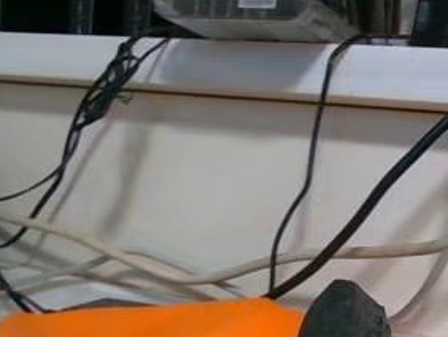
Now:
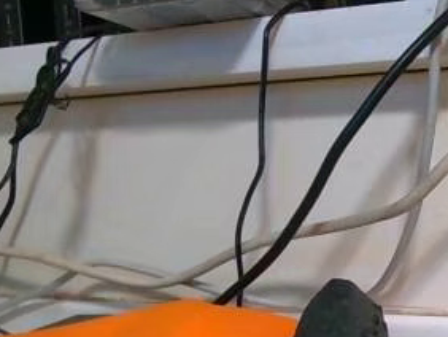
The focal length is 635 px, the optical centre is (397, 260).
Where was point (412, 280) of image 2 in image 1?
[434, 313]
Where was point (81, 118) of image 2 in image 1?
[138, 111]
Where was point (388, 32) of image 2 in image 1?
[445, 75]
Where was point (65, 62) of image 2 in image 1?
[135, 59]
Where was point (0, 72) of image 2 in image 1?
[69, 57]
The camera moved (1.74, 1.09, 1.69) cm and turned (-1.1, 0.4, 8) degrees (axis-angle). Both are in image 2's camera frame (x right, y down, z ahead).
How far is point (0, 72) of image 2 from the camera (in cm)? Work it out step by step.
In image 1: (69, 57)
Lens distortion: small
Corrected for the turn = (69, 57) rotated by (1.1, -0.4, -8) degrees = (35, 91)
Shift in x = 35 − 0 = 35 px
Pixels from centre = 35 − 397 = -362 px
Depth = (focal length × move right − pixels from centre × move ahead) / shift = (635 × 1.74 − (-362) × 1.69) / 35 = (1104.9 − (-611.78)) / 35 = 1716.68 / 35 = 49.0 cm
